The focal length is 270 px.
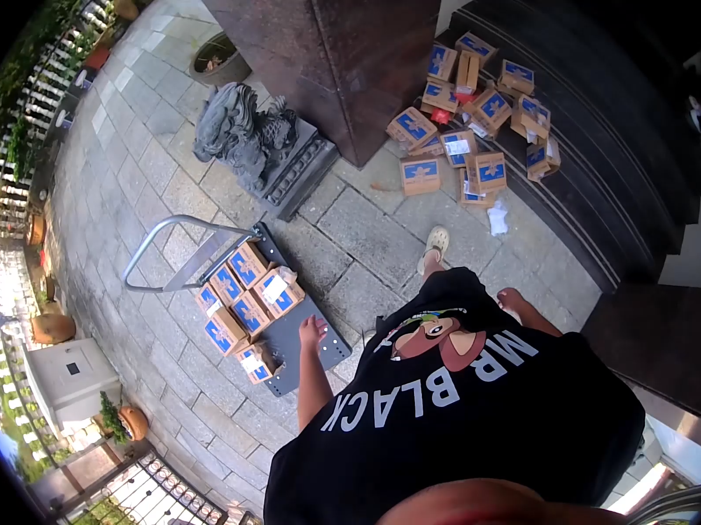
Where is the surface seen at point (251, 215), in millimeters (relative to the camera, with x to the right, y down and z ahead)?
(-633, -297, 1623)

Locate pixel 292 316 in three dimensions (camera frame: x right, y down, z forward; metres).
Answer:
(-0.311, 0.285, 1.400)

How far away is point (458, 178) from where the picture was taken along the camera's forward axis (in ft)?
4.551

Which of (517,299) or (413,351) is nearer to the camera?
(413,351)

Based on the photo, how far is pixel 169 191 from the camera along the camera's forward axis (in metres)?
1.757

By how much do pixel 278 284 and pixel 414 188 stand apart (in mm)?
862

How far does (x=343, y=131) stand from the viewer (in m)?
1.076

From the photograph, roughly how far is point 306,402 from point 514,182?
1.534 metres

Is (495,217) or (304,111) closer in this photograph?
(304,111)

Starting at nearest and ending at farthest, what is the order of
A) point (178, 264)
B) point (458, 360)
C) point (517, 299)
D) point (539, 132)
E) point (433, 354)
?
point (458, 360), point (433, 354), point (517, 299), point (539, 132), point (178, 264)

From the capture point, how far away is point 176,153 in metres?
1.743

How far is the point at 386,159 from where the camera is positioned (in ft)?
4.963

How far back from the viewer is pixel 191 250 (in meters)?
1.742

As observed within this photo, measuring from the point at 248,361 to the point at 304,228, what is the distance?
0.828m

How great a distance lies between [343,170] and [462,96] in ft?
2.684

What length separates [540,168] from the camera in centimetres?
111.0

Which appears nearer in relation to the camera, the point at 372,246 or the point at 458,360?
the point at 458,360

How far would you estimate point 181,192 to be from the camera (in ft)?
5.656

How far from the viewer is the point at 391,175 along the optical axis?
1501mm

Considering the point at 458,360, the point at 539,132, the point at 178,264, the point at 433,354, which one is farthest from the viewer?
the point at 178,264

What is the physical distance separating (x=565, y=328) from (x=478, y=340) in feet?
5.587

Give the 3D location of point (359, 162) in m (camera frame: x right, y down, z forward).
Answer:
(0.044, -0.565, 1.454)

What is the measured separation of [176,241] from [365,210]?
1.418m
